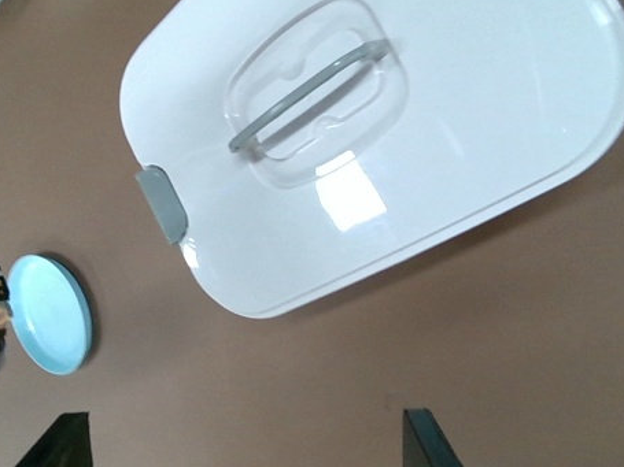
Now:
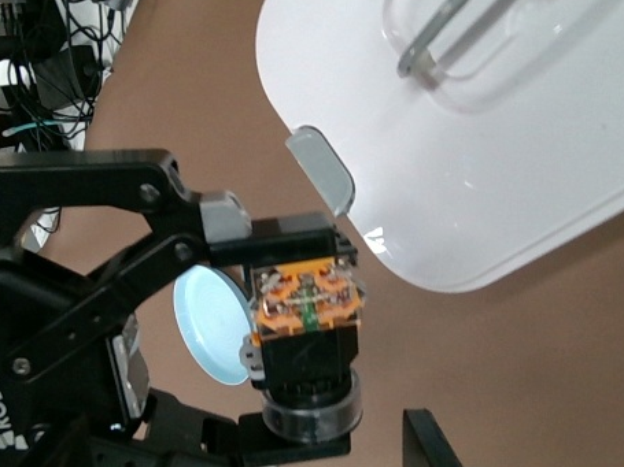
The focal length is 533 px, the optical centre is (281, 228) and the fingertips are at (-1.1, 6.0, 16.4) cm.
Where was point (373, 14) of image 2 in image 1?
[219, 95]
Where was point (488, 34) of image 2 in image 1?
[297, 134]
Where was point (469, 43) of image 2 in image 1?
[284, 136]
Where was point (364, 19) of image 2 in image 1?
[211, 96]
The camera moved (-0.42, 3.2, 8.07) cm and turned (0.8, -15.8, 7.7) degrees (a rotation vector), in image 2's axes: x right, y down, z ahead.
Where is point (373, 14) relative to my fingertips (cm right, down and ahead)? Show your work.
Match in image 1: (219, 95)
Lens distortion: small
Corrected for the turn = (219, 95) rotated by (-0.8, 15.8, -7.7) degrees = (350, 102)
Parallax in y = 102 - 14 = 88 px
Pixels from centre = 102 - 228 = -126 px
Depth = (focal length * move down - pixels from centre * move ahead) / parallax = (533 * 3.2 - (-126) * 8.07) / 88 = (1705.6 - (-1016.82)) / 88 = 2722.42 / 88 = 30.9 cm
Right of the camera: about 5.4 cm
Down from the camera: about -12.6 cm
Offset = (right, down, depth) - fingertips = (5.4, -12.6, 30.9) - (-1.1, 6.0, 16.4) = (6.5, -18.6, 14.5) cm
If I closed now, would that point be between the fingertips? no
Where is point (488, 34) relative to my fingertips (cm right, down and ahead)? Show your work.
Match in image 1: (297, 134)
Lens distortion: small
Corrected for the turn = (297, 134) rotated by (-0.8, 15.8, -7.7) degrees = (435, 126)
Parallax in y = 126 - 34 = 92 px
Pixels from centre = 126 - 228 = -102 px
Depth = (focal length * move down - pixels from centre * move ahead) / parallax = (533 * 3.2 - (-102) * 8.07) / 92 = (1705.6 - (-823.14)) / 92 = 2528.74 / 92 = 27.5 cm
Right of the camera: about 10.8 cm
Down from the camera: about -10.1 cm
Offset = (right, down, depth) - fingertips = (10.8, -10.1, 27.5) - (-1.1, 6.0, 16.4) = (11.9, -16.1, 11.1) cm
If I closed now, would that point be between the fingertips? no
